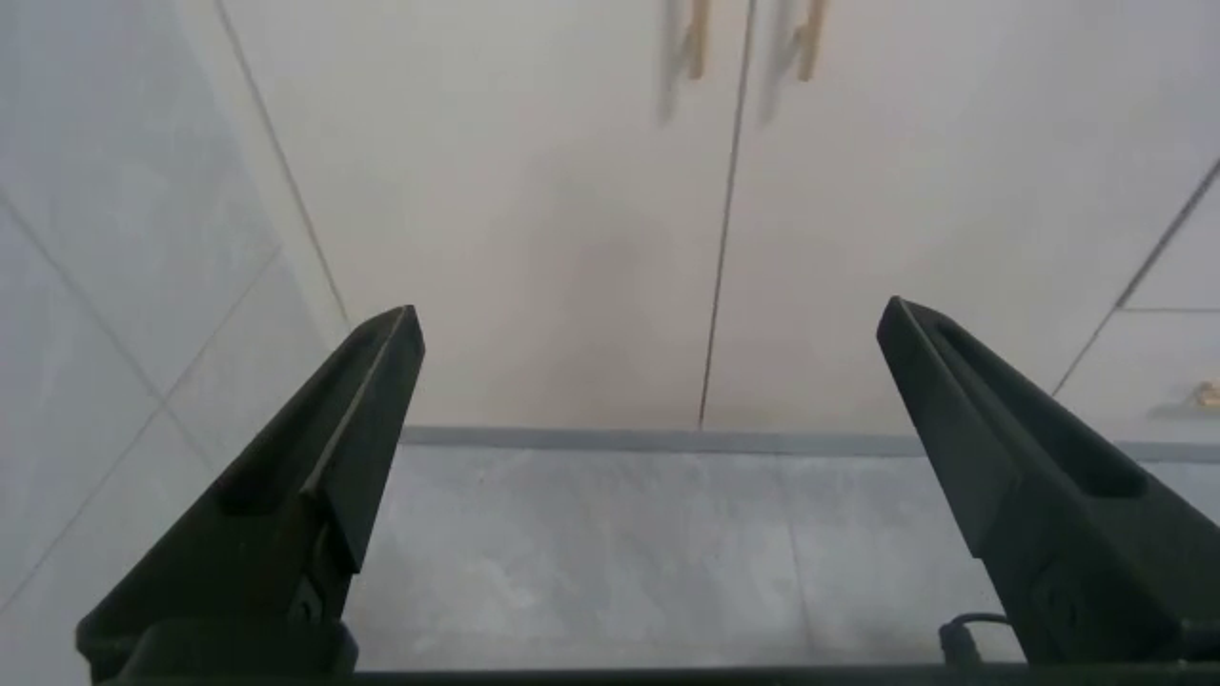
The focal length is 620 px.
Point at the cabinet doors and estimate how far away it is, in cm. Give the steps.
Location: (515, 210)
Edge pixels: (309, 214), (723, 214)
Size in pixels = 723 - 309 = 414 px
Real size ≈ 37.6 cm
Distance from the camera = focal length * real size / size in pixels = 620 * 37.6 / 414 = 56.3 cm
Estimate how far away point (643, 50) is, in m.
0.46
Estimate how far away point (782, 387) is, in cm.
71.2
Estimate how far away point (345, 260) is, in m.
0.59
